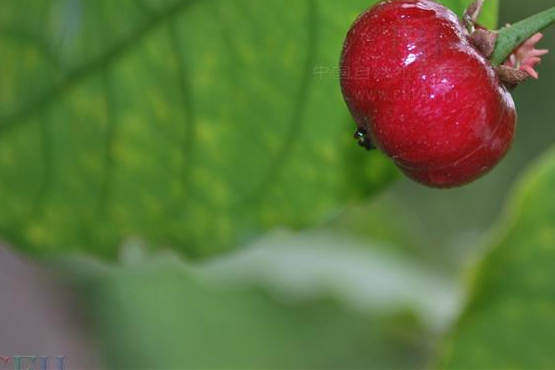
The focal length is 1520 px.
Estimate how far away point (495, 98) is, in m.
0.110
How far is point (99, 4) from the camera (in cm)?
15.1
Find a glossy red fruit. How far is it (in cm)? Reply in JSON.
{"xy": [424, 91], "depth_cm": 10.8}
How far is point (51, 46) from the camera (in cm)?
15.4
